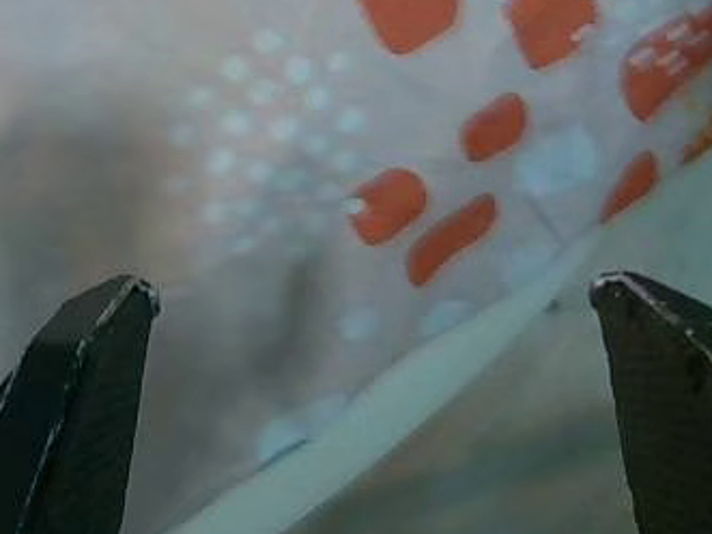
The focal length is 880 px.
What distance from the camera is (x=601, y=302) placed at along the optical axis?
0.362 feet

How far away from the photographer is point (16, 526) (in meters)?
0.070

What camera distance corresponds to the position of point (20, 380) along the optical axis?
3.27 inches

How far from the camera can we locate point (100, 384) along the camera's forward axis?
0.087m

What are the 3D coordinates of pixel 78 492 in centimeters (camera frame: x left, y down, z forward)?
(2.6, 2.1, 8.1)

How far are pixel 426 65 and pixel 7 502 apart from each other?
18.4 centimetres

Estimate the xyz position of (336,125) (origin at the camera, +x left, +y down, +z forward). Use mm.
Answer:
(5, -37, 226)

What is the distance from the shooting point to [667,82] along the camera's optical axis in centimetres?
28.6

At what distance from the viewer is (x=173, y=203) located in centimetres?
21.2

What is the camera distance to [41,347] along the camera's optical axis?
8.6 cm

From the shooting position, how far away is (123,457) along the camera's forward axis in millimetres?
98

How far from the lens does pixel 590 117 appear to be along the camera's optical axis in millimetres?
276

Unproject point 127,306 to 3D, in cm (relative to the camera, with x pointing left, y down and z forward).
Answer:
(2.6, 0.4, 10.0)
